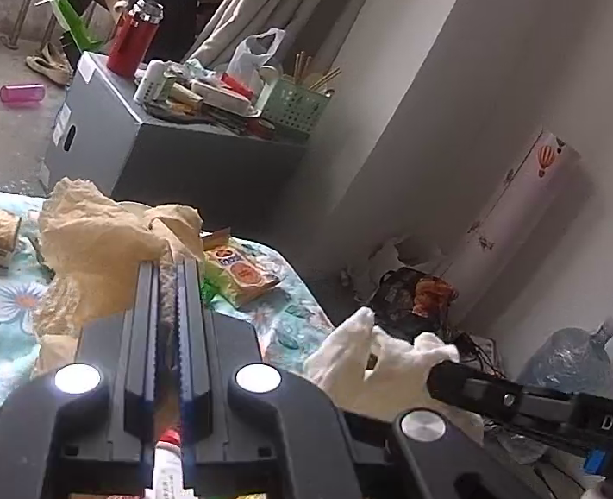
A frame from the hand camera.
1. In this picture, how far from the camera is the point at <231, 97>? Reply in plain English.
I'd say 1.28 m.
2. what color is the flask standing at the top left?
red with a silver top
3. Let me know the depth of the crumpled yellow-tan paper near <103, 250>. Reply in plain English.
0.13 m from the camera.
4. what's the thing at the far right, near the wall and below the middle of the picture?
it's a big see-through bluish plastic water jug.
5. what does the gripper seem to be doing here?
it seems to be picking up or handling crumpled paper on a table.
